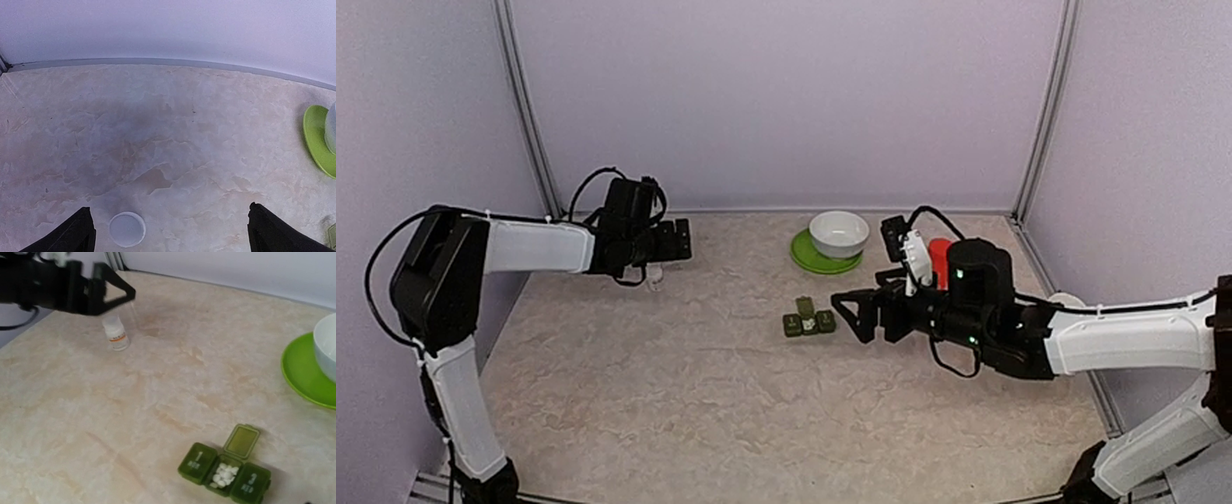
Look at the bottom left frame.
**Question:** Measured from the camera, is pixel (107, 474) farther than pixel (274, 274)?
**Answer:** no

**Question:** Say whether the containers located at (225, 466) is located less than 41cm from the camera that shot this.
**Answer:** yes

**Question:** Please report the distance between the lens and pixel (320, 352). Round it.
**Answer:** 30cm from the camera.

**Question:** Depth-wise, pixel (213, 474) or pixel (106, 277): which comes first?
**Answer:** The nearer one is pixel (213, 474).

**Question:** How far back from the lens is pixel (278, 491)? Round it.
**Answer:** The depth is 27cm.

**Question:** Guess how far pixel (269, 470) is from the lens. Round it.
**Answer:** I'd say 29cm.

